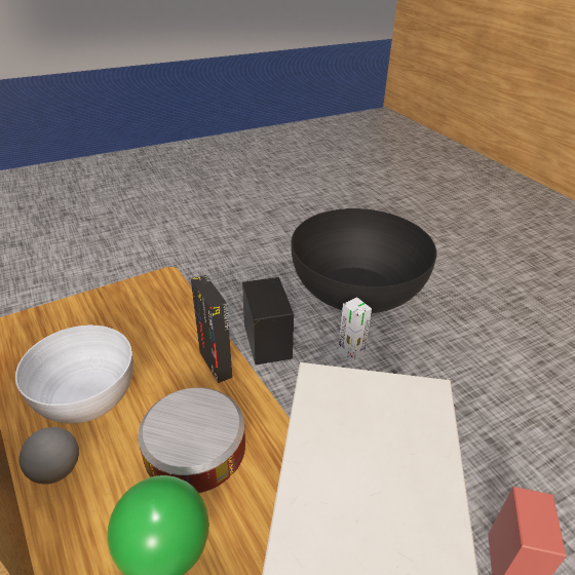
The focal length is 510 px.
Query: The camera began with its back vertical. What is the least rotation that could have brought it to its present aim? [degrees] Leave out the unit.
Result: 38
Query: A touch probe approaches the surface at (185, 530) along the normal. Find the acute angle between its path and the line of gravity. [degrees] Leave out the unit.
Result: 49
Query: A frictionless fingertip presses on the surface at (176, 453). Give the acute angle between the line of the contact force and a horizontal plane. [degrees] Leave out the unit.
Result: 90
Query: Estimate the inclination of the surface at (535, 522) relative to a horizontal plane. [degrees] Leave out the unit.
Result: 0
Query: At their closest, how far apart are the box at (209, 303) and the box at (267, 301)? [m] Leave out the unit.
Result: 0.027
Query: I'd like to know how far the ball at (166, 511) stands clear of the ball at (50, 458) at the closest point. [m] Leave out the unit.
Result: 0.065
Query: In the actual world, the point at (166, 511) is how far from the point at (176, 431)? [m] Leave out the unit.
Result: 0.088
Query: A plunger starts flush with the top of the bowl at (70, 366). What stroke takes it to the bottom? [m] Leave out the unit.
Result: 0.044
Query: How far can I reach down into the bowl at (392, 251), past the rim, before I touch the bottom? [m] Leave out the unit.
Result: 0.064
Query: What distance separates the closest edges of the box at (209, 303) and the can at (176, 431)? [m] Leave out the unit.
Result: 0.033
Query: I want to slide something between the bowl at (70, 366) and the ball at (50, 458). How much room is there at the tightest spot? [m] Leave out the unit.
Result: 0.009
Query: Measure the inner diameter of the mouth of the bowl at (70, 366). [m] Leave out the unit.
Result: 0.094
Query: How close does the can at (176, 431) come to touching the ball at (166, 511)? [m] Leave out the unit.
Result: 0.009
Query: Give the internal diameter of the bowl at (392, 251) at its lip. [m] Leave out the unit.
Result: 0.159
